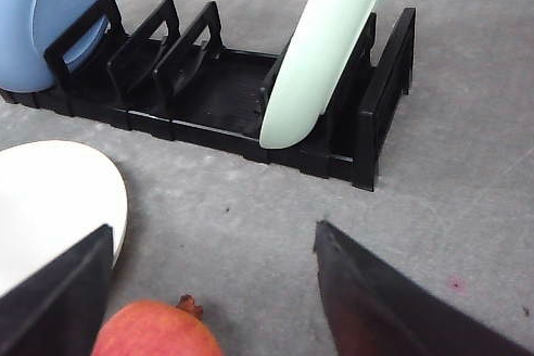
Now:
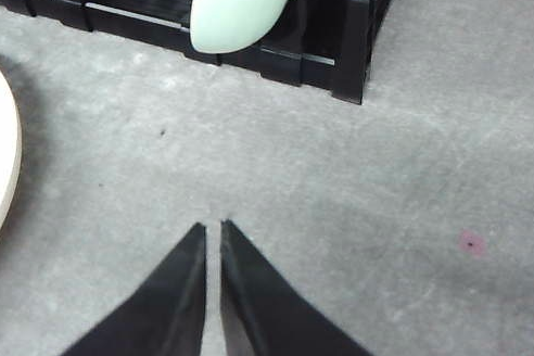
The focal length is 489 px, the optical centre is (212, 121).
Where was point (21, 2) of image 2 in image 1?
[123, 120]
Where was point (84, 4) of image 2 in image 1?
[171, 121]
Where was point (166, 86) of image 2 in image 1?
[229, 178]
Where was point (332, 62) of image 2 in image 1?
[351, 160]
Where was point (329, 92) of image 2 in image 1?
[349, 183]
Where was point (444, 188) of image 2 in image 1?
[435, 247]
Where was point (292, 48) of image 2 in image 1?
[322, 149]
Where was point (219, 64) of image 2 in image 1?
[269, 163]
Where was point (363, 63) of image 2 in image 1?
[372, 159]
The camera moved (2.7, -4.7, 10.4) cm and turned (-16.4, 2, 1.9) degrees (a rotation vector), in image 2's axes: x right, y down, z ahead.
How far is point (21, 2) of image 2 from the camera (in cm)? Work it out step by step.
Match in image 1: (123, 120)
Lens distortion: small
Without the rotation = (123, 120) rotated by (16.4, -2, -1.9) degrees = (99, -21)
Shift in x = 99 − 21 = 78 px
Pixels from centre = 99 − 212 = -113 px
Depth = (focal length × move right − pixels from centre × move ahead) ÷ shift = (489 × 2.7 − (-113) × 10.4) ÷ 78 = (1320.3 − (-1175.2)) ÷ 78 = 2495.5 ÷ 78 = 32.0 cm
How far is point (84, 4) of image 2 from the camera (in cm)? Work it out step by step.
Match in image 1: (171, 121)
Lens distortion: small
Without the rotation = (171, 121) rotated by (16.4, -2, -1.9) degrees = (149, -21)
Shift in x = 149 − 84 = 65 px
Pixels from centre = 149 − 212 = -63 px
Depth = (focal length × move right − pixels from centre × move ahead) ÷ shift = (489 × 2.7 − (-63) × 10.4) ÷ 65 = (1320.3 − (-655.2)) ÷ 65 = 1975.5 ÷ 65 = 30.4 cm
